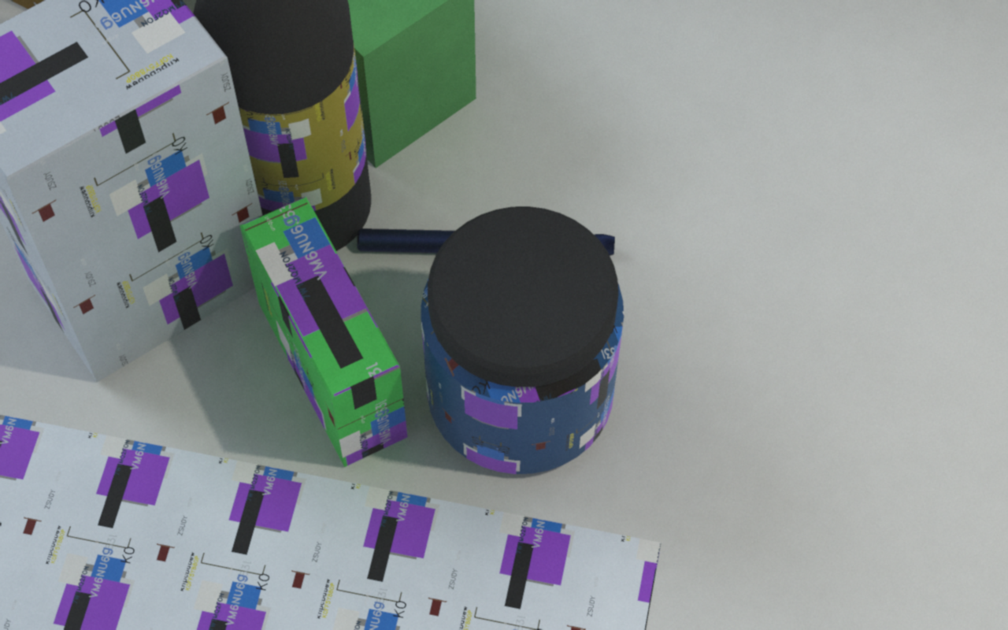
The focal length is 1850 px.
### Tell me how far into the scene the surface at (281, 445) sits, measured from the camera.
[a] 30.5 inches
[b] 14.5 inches
[a]

### Tell me how far into the scene the jar near (521, 339) sits, measured from the camera.
[a] 27.2 inches
[b] 11.9 inches
[c] 18.0 inches
[d] 7.8 inches
[a]

### Tell me how far into the scene the box near (326, 331) sits, measured from the camera.
[a] 50.3 inches
[b] 16.0 inches
[c] 89.1 inches
[d] 28.4 inches
[d]

### Tell me how far into the scene the surface at (61, 234) sits, measured from the camera.
[a] 16.6 inches
[b] 27.1 inches
[b]

### Tell me how far into the scene the surface at (309, 585) sits, measured from the camera.
[a] 15.3 inches
[b] 29.4 inches
[b]

### Tell me how far into the scene the surface at (535, 573) sits, measured from the camera.
[a] 29.5 inches
[b] 18.2 inches
[a]

### Need depth of the surface at (307, 50) from the camera.
[a] 57.1 inches
[b] 27.2 inches
[b]

### distance camera the surface at (483, 262)
[a] 27.8 inches
[b] 12.9 inches
[c] 60.0 inches
[a]

